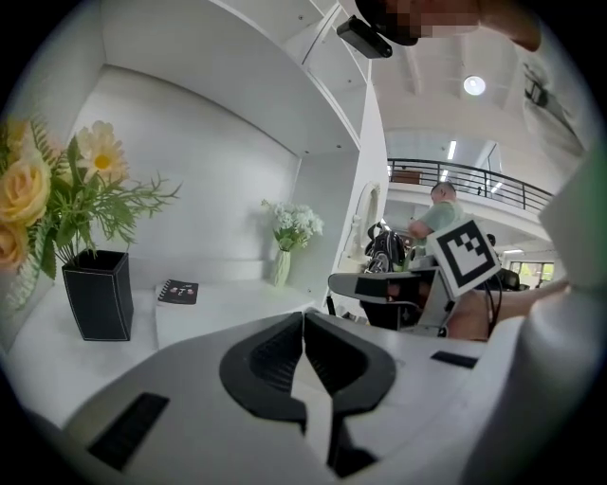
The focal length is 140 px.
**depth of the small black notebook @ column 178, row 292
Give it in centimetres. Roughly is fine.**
That's 26 centimeters.

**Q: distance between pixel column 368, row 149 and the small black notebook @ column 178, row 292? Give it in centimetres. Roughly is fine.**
~153 centimeters

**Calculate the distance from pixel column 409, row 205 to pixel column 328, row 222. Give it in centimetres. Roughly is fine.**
It's about 415 centimeters.

